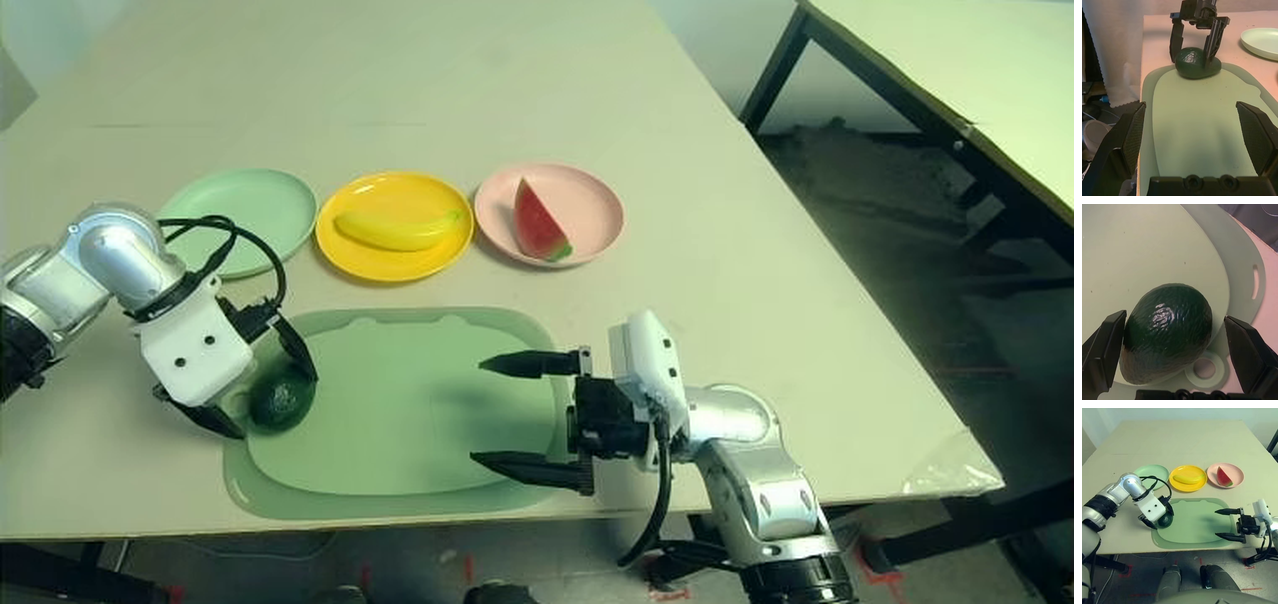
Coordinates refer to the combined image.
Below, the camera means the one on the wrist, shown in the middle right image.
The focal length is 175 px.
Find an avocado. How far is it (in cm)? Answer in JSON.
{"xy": [1165, 340], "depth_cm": 9.4}
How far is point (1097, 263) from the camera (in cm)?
17.1
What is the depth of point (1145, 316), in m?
0.10
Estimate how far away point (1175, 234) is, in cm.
15.4
